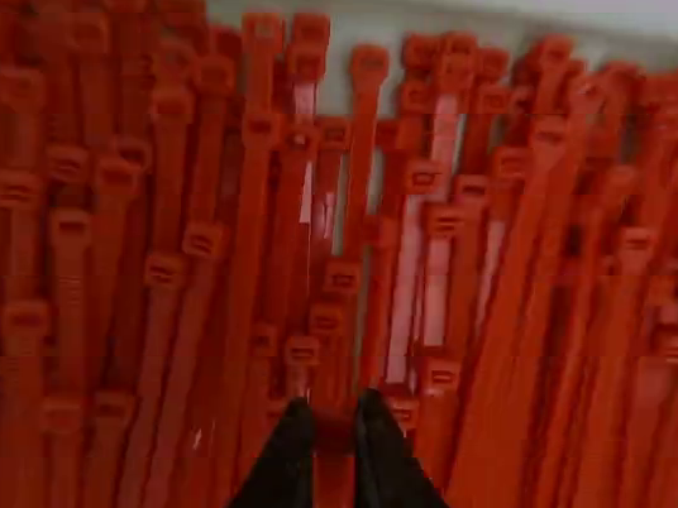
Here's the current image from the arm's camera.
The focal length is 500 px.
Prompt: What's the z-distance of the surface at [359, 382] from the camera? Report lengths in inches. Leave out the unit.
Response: 5.2

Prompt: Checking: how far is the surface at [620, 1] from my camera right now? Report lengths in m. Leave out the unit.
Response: 0.134

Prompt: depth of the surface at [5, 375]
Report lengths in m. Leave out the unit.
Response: 0.114

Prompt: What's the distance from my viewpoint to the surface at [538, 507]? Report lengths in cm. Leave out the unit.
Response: 14.3

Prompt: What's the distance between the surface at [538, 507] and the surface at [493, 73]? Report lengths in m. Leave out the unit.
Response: 0.122

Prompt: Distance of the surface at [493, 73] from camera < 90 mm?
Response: no

